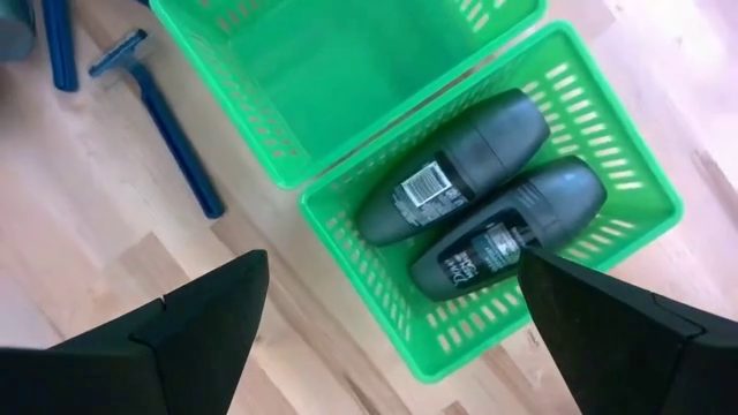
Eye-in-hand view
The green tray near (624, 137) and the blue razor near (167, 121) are 25 cm apart.
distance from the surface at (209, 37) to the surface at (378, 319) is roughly 17 cm
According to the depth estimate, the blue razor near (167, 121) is 22 cm from the camera.
